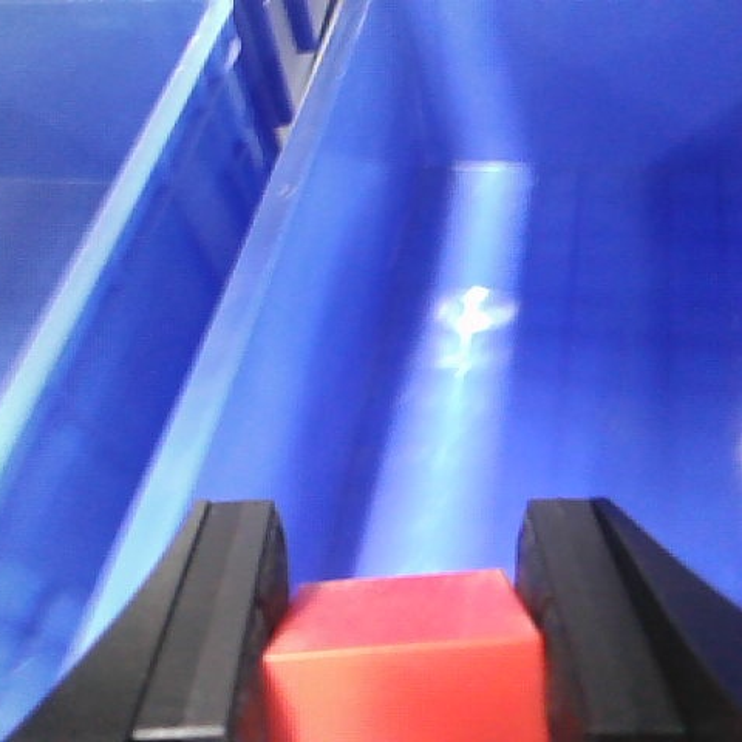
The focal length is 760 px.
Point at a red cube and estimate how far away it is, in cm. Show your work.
Location: (430, 657)
Edges: (265, 656), (541, 656)
Apparent size = 541 − 265 = 276 px
Actual size ≈ 3.2 cm
Distance from the camera = focal length × actual size / apparent size = 760 × 3.2 / 276 = 8.8 cm
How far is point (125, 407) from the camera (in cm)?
38.9
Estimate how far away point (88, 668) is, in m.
0.079
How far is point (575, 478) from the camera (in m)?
0.415
